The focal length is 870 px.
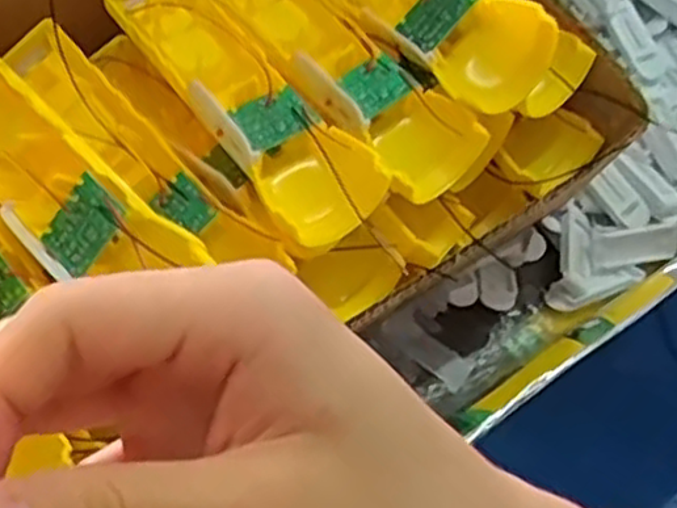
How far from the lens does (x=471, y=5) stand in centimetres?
40.8

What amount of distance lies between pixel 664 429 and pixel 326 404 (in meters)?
1.457

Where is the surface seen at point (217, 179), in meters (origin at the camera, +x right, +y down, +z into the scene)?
(-0.052, -0.032, 0.368)

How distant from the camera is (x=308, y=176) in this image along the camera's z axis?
36.1cm

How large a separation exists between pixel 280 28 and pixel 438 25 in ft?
0.245

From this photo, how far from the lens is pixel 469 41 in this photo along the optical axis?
43.0 cm

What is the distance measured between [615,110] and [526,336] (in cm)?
12.9

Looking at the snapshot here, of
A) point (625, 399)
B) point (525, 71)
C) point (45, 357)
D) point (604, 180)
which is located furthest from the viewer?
point (625, 399)

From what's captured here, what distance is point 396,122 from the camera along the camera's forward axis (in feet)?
1.346

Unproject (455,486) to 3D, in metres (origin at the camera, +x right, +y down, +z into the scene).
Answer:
(0.024, 0.048, 0.182)

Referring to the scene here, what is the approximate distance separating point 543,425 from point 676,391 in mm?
230

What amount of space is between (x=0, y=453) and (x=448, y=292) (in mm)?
340

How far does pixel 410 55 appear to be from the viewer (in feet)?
1.349

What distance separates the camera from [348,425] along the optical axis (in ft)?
0.542

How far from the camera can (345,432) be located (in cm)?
16.5

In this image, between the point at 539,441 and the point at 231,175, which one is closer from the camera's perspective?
the point at 231,175

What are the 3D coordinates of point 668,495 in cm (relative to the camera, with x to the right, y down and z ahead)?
(56.7, 41.9, 155.1)

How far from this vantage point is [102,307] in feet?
0.528

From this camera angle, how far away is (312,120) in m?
0.360

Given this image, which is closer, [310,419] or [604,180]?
[310,419]

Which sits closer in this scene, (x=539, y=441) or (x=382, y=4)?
(x=382, y=4)

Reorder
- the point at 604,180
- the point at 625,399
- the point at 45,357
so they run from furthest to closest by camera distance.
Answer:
1. the point at 625,399
2. the point at 604,180
3. the point at 45,357

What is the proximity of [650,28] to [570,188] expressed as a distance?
22.0 cm
